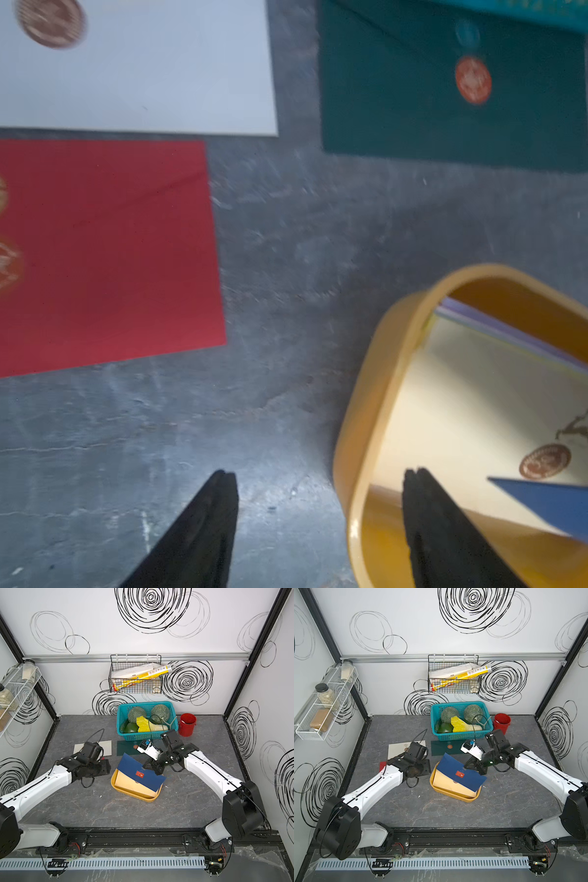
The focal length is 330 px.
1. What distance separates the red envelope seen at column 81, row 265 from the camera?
Approximately 6.7 in.
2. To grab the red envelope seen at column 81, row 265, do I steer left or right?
Left.
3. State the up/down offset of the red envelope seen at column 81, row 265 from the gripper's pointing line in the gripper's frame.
1.0 in up.
